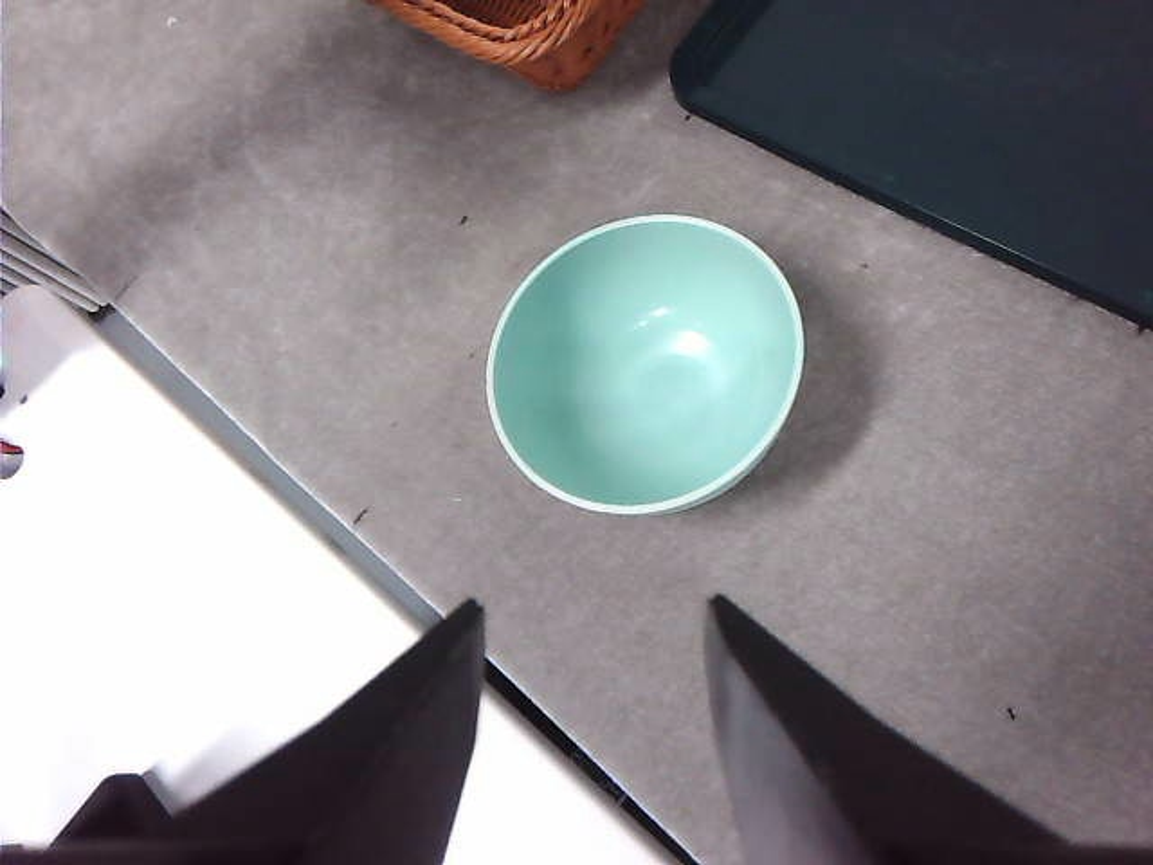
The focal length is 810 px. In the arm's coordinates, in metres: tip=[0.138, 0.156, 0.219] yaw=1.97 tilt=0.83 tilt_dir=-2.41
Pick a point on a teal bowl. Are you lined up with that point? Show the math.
Teal bowl: pixel (645, 355)
Going straight down, the gripper lands at: (772, 716)
Gap right in the picture ~ -0.042 m
Gap up in the picture ~ 0.150 m
Picture right, in the arm's axes = (cos(yaw), sin(yaw)) = (cos(1.97), sin(1.97)) = (-0.389, 0.921)
Picture up, in the arm's axes = (-sin(yaw), cos(yaw)) = (-0.921, -0.389)
Move = gap right * picture right + gap up * picture up = -0.042 * (-0.389, 0.921) + 0.150 * (-0.921, -0.389) = (-0.122, -0.097) m
Target = tip + move = (0.138, 0.156) + (-0.122, -0.097) = (0.016, 0.059) m
Length of the move = sqrt((-0.122)**2 + (-0.097)**2) = 0.156 m
Lined up (within 0.02 m)? 0.156 >= 0.02, so no
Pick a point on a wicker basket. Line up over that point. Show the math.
Wicker basket: pixel (550, 40)
Going straight down, the gripper lands at: (772, 716)
Gap right in the picture ~ -0.065 m
Gap up in the picture ~ 0.278 m
Picture right, in the arm's axes = (cos(yaw), sin(yaw)) = (cos(1.97), sin(1.97)) = (-0.389, 0.921)
Picture up, in the arm's axes = (-sin(yaw), cos(yaw)) = (-0.921, -0.389)
Move = gap right * picture right + gap up * picture up = -0.065 * (-0.389, 0.921) + 0.278 * (-0.921, -0.389) = (-0.231, -0.168) m
Target = tip + move = (0.138, 0.156) + (-0.231, -0.168) = (-0.093, -0.012) m
Length of the move = sqrt((-0.231)**2 + (-0.168)**2) = 0.286 m
Lined up to begin with (within 0.02 m)? 0.286 >= 0.02, so no
